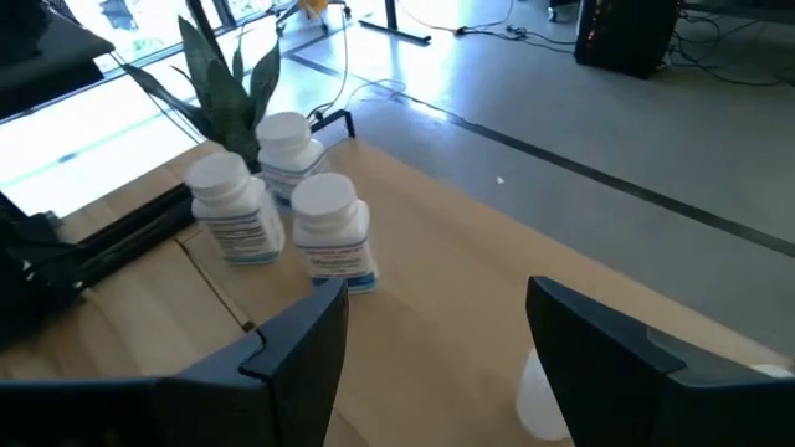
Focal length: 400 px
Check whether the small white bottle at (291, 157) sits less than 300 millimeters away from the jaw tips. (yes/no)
Yes
